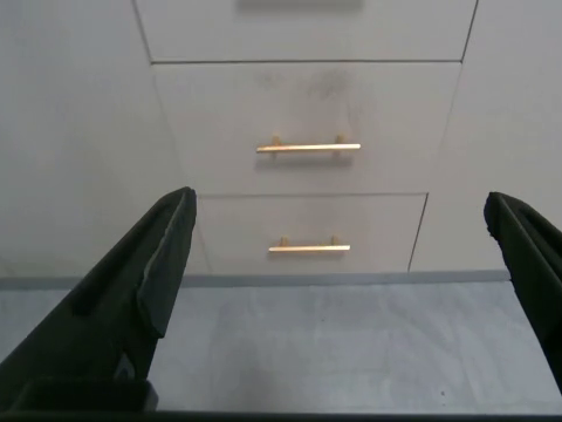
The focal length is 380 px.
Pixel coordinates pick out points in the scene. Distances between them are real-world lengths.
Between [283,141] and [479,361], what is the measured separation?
562 millimetres

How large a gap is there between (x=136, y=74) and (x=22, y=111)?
0.18 meters

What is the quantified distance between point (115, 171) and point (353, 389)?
1.815 feet

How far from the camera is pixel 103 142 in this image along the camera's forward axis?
22.91 inches

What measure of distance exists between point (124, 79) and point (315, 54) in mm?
249

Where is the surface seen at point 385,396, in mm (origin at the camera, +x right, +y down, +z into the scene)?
(190, 336, 672)

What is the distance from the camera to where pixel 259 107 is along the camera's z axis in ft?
1.71

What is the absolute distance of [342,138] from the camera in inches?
21.48

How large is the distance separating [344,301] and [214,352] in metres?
0.28

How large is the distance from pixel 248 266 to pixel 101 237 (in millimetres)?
272

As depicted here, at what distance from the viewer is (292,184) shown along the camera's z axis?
607 millimetres

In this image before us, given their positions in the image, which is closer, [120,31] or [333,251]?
[120,31]

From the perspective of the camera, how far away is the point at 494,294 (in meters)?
0.80

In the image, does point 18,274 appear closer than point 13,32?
No

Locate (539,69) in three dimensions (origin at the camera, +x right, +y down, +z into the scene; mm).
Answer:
(335, -184, 463)

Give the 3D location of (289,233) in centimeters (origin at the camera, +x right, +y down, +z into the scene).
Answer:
(1.7, 4.1, 68.4)

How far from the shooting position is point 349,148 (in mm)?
537

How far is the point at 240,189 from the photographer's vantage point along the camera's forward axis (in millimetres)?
621

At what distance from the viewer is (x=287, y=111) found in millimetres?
523

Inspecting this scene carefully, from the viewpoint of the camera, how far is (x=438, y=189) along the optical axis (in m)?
0.60
